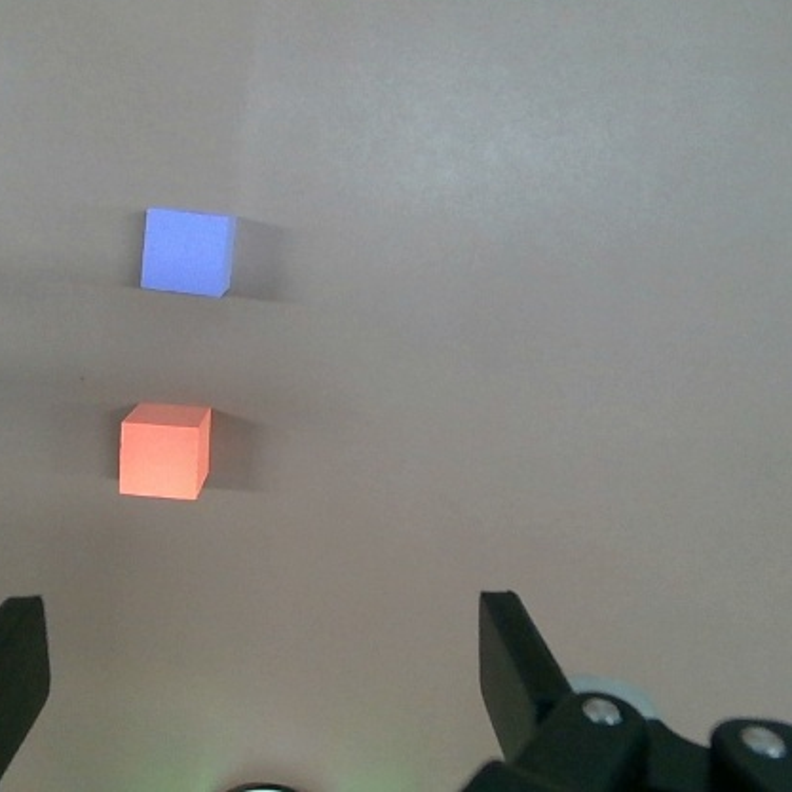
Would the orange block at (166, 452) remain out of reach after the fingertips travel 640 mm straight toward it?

No

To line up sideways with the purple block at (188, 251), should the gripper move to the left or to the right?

Left

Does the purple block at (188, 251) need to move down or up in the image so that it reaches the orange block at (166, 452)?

Down

